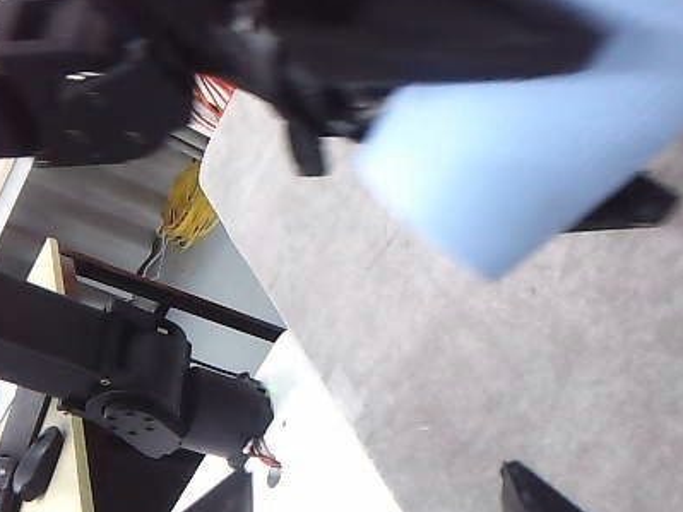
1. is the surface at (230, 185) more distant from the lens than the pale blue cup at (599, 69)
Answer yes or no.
Yes
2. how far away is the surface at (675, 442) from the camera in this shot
31.1 centimeters
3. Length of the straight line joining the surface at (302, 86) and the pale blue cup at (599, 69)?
8.0 centimeters
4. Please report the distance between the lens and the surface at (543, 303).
40.0 centimeters
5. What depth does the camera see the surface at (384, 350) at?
50.1 centimeters
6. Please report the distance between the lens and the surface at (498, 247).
20.3 centimeters
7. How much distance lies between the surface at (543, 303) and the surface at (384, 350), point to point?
13.3 centimeters
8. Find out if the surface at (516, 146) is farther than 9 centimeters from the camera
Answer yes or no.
Yes
